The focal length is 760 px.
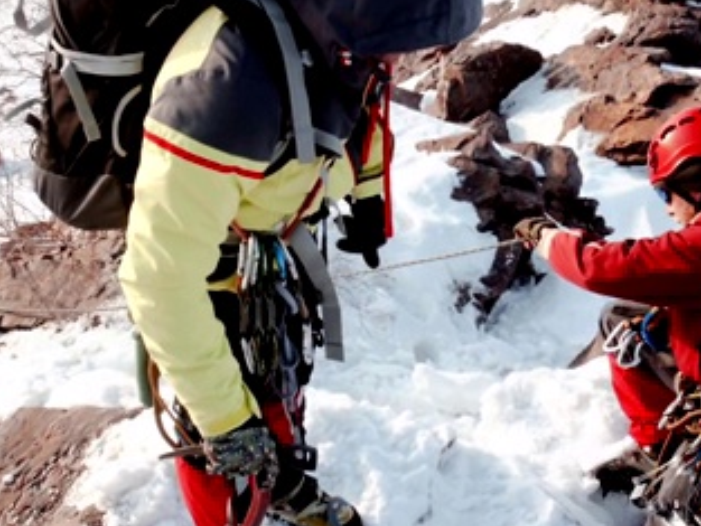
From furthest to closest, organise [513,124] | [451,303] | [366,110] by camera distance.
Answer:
[513,124] > [451,303] > [366,110]

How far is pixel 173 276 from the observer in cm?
154

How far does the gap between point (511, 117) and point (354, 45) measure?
6.47 metres

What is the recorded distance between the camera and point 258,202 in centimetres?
177

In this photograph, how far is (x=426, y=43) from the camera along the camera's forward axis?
1.44 m

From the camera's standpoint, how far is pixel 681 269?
2.18 meters

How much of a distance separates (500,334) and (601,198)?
1.60 metres

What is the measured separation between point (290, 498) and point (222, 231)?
1.20 meters

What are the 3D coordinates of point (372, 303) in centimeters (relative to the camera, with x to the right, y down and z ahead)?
(14, 24, 460)

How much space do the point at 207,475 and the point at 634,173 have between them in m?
4.82

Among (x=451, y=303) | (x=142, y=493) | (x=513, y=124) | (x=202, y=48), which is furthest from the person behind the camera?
(x=513, y=124)

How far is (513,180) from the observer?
550 centimetres

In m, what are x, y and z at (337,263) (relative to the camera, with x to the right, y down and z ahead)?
(-0.08, -0.01, 4.81)

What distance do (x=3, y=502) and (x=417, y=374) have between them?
6.11 ft

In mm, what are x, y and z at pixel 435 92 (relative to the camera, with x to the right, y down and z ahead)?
(941, -1869, 8161)

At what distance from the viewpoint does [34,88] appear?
978 cm

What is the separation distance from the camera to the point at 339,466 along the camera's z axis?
2848 millimetres

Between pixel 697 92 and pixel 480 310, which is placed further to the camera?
pixel 697 92

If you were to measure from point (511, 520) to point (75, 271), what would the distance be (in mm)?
2909

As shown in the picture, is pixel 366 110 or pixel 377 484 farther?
pixel 377 484

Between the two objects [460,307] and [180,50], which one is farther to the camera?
[460,307]

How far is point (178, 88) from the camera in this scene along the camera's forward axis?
140 cm

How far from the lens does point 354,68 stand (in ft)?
5.06
